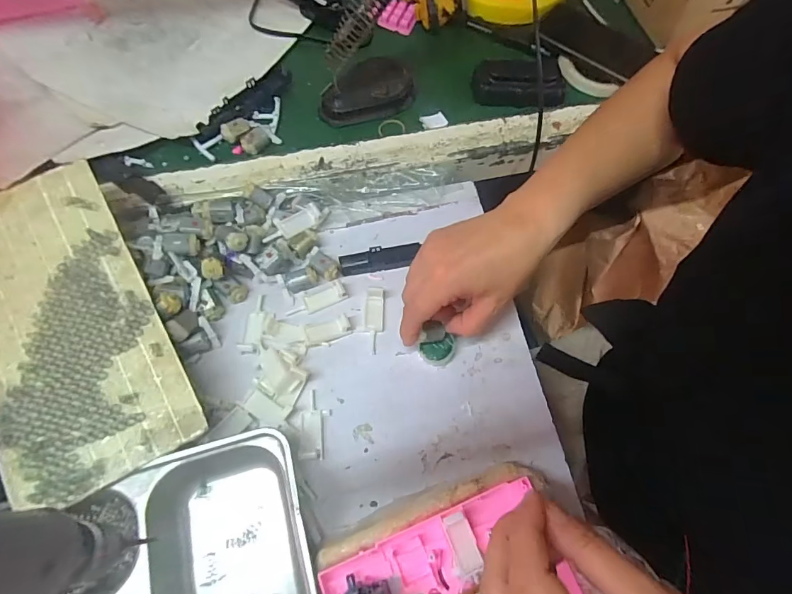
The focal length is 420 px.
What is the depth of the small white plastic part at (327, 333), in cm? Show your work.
Edges: (305, 337), (351, 324)
Physical size ≈ 4.4 cm
Size in the image = √((351 - 305)² + (337 - 324)²) = 48 px
Distance = focal length · physical size / size in the image = 420 · 4.4 / 48 = 38.5 cm
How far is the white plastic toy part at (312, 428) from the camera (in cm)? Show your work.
Edges: (310, 387), (310, 460)
Physical size ≈ 6.1 cm
Size in the image = 460 - 387 = 73 px
Distance = focal length · physical size / size in the image = 420 · 6.1 / 73 = 35.1 cm
